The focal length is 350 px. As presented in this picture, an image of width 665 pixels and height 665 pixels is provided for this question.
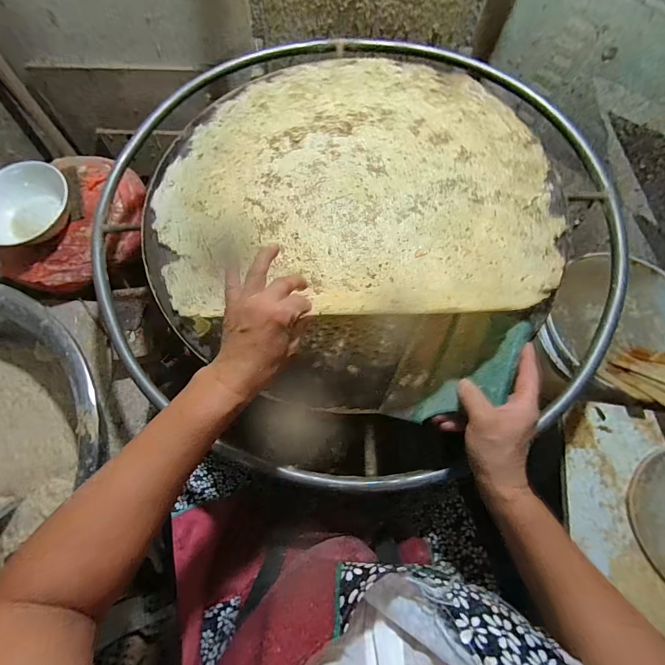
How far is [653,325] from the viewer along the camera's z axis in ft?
2.477

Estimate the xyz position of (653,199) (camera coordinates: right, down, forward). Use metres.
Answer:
(0.642, -0.269, 0.725)

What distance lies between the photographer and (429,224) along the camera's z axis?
0.521 meters

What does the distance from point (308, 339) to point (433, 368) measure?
162mm

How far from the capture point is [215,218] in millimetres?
526

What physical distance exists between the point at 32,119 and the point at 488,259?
1204mm

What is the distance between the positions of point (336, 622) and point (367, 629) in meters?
0.049

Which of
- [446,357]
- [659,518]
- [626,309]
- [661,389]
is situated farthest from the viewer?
[626,309]

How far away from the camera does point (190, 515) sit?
52.8cm

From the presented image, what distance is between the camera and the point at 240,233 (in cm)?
51.4

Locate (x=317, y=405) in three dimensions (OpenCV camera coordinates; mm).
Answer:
(-21, 92, 441)

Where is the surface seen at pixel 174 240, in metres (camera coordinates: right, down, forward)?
(-0.243, -0.141, 0.514)

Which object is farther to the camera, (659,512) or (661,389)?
(661,389)

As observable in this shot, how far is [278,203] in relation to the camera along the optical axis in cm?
53.4

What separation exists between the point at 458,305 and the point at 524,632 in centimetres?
30.3

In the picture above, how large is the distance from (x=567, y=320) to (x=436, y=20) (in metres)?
0.710

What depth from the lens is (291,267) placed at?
0.494m

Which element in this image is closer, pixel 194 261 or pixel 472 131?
pixel 194 261

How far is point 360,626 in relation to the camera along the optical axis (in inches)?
9.03

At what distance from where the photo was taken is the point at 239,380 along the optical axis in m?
0.303

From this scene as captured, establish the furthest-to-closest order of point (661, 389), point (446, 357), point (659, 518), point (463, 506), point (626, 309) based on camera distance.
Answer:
point (626, 309)
point (661, 389)
point (659, 518)
point (463, 506)
point (446, 357)

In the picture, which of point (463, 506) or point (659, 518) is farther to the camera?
point (659, 518)

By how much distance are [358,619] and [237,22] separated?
1013 mm
